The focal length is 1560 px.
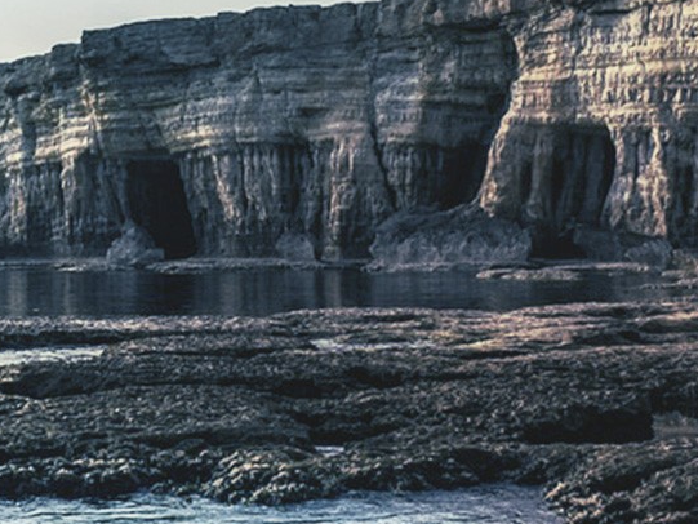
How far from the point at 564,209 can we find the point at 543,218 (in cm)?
163

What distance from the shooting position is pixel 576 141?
239 feet

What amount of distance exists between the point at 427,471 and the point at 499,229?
182 ft

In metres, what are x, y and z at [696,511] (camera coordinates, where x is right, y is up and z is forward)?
(2.75, -2.01, 12.79)

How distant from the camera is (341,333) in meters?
33.3

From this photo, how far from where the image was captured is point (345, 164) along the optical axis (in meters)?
80.3

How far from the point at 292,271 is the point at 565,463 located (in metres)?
57.1

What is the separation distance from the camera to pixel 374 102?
79648 millimetres

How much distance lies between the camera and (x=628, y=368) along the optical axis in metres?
22.8

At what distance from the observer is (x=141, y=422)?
18.6 metres

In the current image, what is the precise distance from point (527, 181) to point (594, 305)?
1368 inches

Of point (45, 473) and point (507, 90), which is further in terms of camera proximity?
point (507, 90)

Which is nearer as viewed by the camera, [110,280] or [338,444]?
[338,444]

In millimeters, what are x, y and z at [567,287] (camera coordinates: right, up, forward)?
(7028, -859, 52141)

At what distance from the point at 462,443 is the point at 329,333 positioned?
16283 millimetres

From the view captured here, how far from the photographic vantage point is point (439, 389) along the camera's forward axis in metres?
21.3

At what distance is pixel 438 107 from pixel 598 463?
63.6 meters

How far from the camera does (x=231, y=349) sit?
93.8ft

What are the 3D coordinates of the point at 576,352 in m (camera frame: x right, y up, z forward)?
(3.70, -1.52, 26.27)

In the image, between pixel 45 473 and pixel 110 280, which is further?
pixel 110 280

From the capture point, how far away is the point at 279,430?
716 inches
